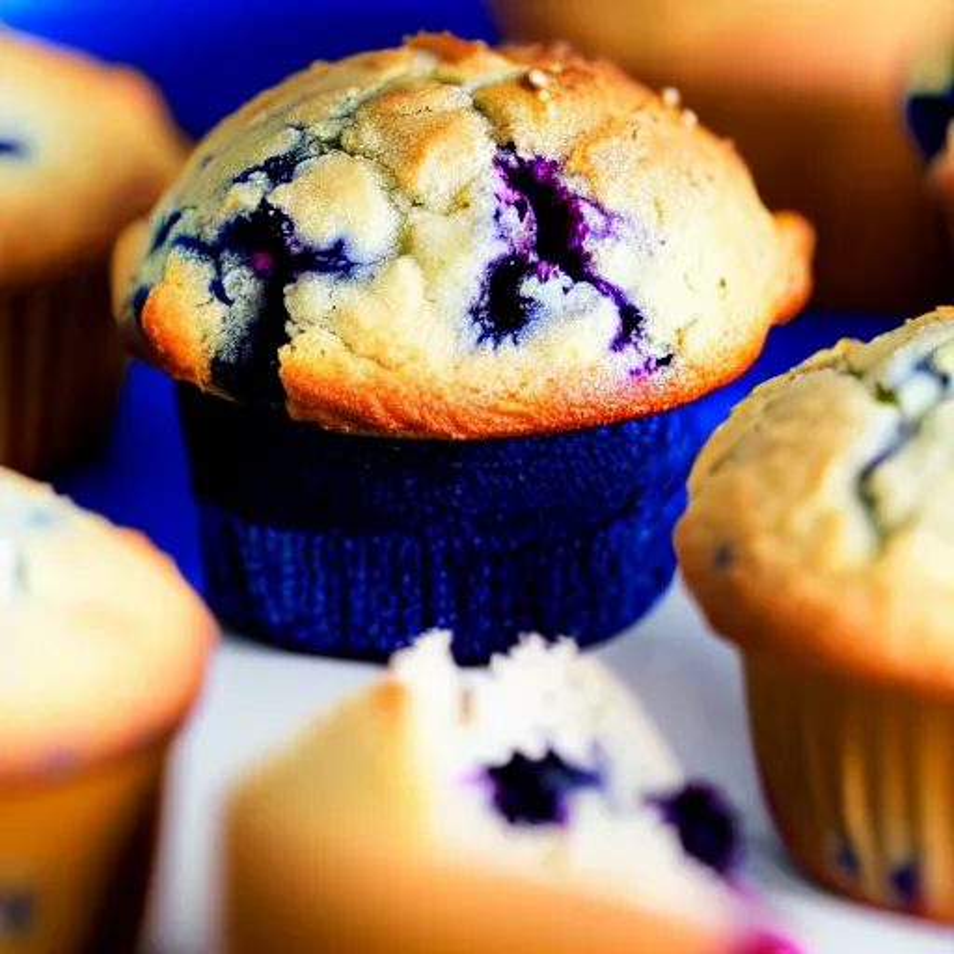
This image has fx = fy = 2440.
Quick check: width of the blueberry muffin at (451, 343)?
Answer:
2.9 in
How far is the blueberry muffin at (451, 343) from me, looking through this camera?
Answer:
10.5 in
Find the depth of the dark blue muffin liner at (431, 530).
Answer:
11.1 in
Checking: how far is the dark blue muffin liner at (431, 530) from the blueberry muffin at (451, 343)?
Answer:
1.0 in
